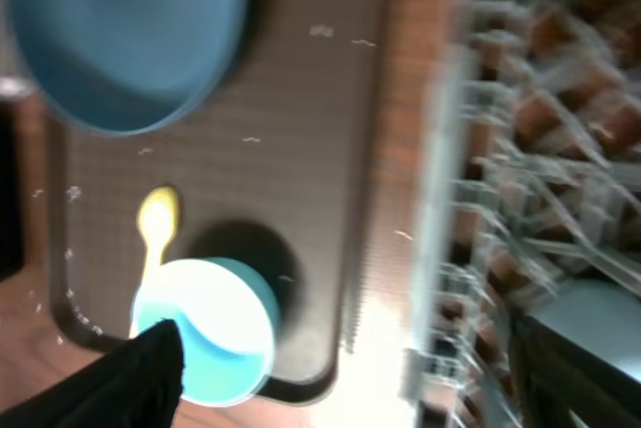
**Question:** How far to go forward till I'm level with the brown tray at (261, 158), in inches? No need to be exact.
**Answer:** 9 in

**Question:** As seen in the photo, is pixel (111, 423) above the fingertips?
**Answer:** no

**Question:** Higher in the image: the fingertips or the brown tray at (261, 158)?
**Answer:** the brown tray at (261, 158)

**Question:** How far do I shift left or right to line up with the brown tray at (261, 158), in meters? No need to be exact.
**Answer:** 0.06 m to the left

